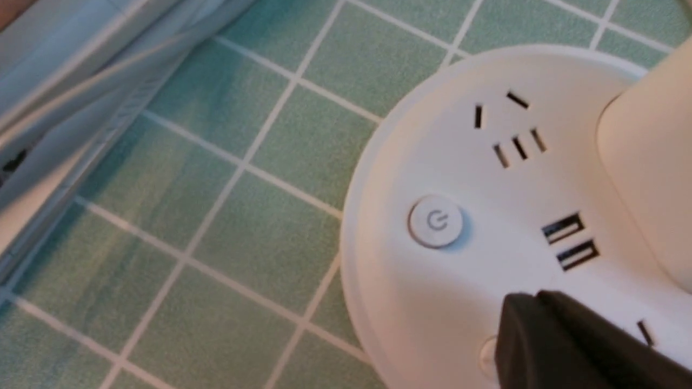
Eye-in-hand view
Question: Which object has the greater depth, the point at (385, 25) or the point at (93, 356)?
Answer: the point at (385, 25)

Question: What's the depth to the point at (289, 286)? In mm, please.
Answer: 170 millimetres

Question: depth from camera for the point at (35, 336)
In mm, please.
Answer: 165 millimetres

